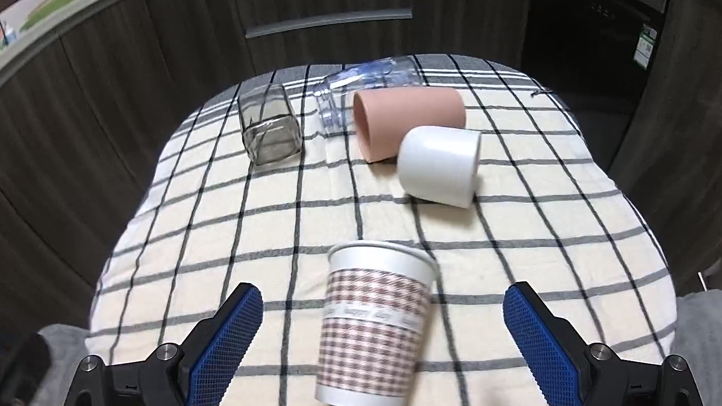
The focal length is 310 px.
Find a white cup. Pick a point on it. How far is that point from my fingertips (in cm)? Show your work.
Where the fingertips would meet: pixel (383, 285), depth: about 12.9 cm
White cup: pixel (438, 159), depth: about 24.4 cm
Ahead = object depth - fingertip depth = 24.4 - 12.9 = 11.5 cm
Right of the fingertips: about 4.5 cm
Down from the fingertips: about -6.8 cm
Distance = sqrt(ahead^2 + right^2 + down^2) = sqrt(11.5^2 + 4.5^2 + (-6.8)^2) = 14.1 cm
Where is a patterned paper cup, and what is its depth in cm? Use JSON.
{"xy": [378, 284], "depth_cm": 16.4}
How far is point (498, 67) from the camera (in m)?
0.467
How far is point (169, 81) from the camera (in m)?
1.008
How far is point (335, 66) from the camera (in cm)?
49.9
